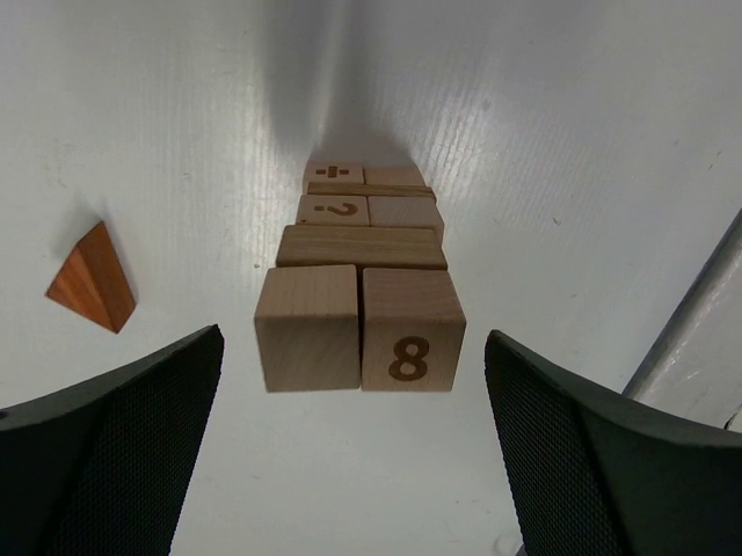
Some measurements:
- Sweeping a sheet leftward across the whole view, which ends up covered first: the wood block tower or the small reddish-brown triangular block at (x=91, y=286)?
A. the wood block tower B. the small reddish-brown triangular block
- A.
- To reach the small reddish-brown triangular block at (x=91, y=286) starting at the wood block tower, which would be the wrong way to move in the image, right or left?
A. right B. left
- A.
